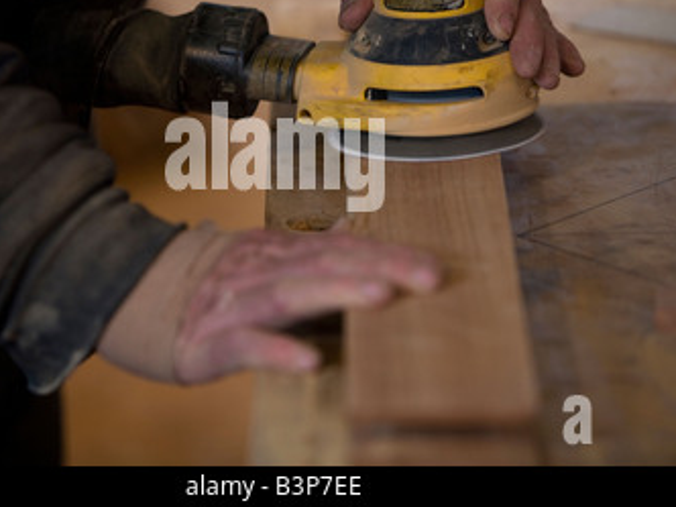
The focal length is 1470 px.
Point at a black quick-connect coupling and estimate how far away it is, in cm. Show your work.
Position in the image: (198, 62)
Endpoints: (100, 66), (312, 45)
Span in pixels = √((312 - 100)² + (66 - 45)²) = 213 px
Physical span ≈ 14.0 cm
Distance from the camera = focal length × physical span / span in pixels = 1470 × 14.0 / 213 = 96.6 cm
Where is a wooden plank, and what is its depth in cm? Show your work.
Position in the image: (453, 322)
Endpoints: (440, 426), (451, 161)
Span in pixels = √((451 - 440)² + (426 - 161)²) = 265 px
Physical span ≈ 13.3 cm
Distance from the camera = focal length × physical span / span in pixels = 1470 × 13.3 / 265 = 73.8 cm
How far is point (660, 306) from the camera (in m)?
0.79
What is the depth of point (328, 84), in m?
0.94
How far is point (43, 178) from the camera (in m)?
0.77
